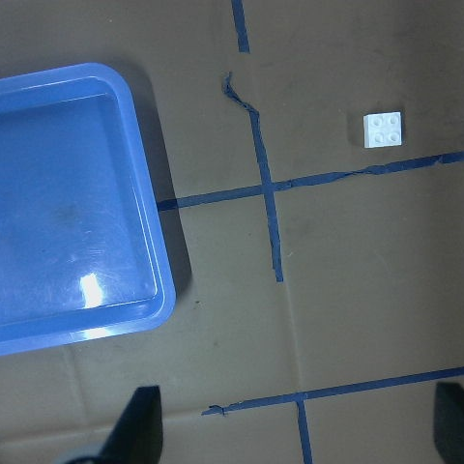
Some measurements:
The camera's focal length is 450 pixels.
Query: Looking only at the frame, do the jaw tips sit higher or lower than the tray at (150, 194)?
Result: lower
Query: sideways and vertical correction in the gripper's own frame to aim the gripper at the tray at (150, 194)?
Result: 121 millimeters to the left, 69 millimeters up
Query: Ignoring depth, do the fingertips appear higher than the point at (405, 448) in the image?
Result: yes
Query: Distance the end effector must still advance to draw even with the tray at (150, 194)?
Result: about 280 millimeters
